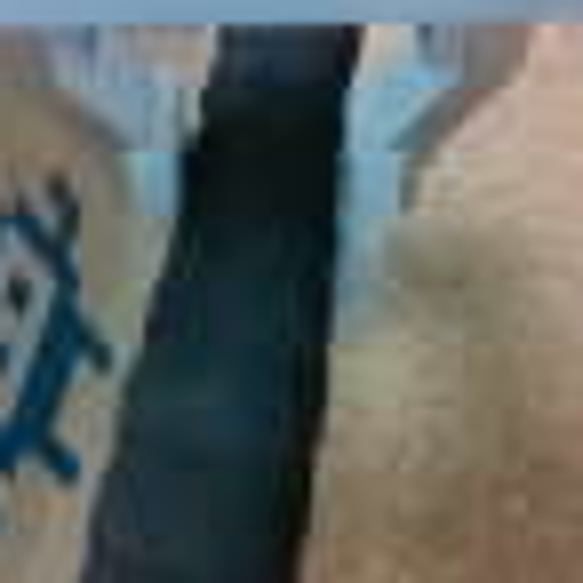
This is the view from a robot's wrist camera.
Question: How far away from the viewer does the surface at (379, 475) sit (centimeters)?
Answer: 27.4 centimeters

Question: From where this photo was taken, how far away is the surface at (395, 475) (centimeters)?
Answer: 27.3 centimeters

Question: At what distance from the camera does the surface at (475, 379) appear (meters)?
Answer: 0.289 meters

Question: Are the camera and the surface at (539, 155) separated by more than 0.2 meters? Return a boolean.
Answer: True

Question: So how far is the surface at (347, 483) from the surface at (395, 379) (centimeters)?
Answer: 4.1 centimeters

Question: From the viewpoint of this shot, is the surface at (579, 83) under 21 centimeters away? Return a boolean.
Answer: False

